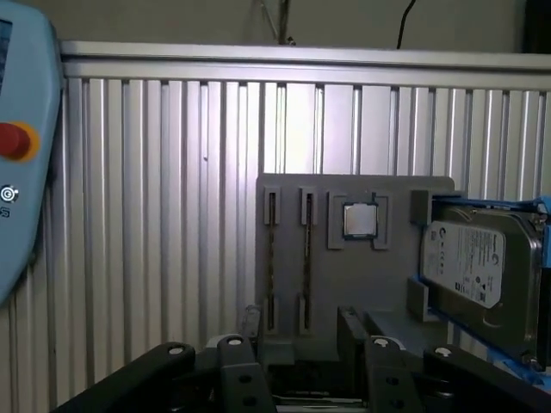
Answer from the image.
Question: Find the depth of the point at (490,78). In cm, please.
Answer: 35.5

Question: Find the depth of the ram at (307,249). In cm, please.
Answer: 34.8

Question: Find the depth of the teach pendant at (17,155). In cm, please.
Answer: 30.4

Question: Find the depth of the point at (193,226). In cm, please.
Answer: 35.3

